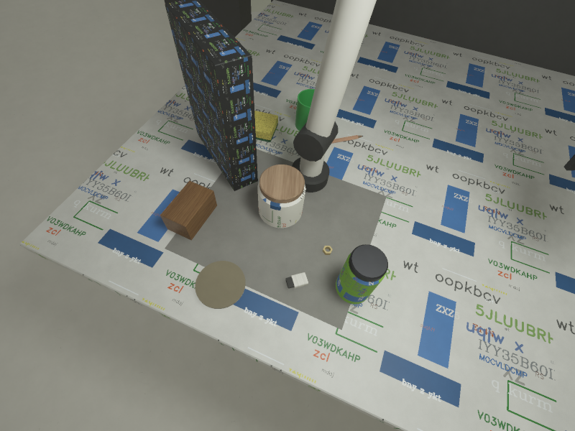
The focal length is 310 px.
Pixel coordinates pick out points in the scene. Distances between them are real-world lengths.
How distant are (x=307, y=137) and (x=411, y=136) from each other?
0.371 m

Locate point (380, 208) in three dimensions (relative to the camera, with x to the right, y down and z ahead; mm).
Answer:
(198, -15, 660)

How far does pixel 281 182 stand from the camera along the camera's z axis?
55.9 centimetres

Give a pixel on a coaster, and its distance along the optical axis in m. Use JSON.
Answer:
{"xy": [220, 284], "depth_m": 0.548}

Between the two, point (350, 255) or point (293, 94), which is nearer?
point (350, 255)

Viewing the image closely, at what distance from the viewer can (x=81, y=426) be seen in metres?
1.031

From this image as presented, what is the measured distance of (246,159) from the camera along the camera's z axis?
0.608 m

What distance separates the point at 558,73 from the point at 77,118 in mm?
2258

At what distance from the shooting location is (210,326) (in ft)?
1.682

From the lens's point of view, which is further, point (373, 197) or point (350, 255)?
point (373, 197)

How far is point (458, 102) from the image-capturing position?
0.877 metres

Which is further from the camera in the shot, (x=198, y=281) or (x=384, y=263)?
(x=198, y=281)

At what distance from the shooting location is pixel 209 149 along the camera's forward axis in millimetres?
705

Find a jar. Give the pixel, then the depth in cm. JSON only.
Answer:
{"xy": [281, 195], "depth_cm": 54.3}

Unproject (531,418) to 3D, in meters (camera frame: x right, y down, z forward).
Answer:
(0.365, 0.304, 0.464)

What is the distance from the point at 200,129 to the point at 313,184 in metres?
0.288

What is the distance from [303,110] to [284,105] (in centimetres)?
12.7

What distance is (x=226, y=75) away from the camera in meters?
0.449

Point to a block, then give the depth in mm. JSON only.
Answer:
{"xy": [189, 210], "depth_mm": 573}

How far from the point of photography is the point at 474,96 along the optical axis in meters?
0.895
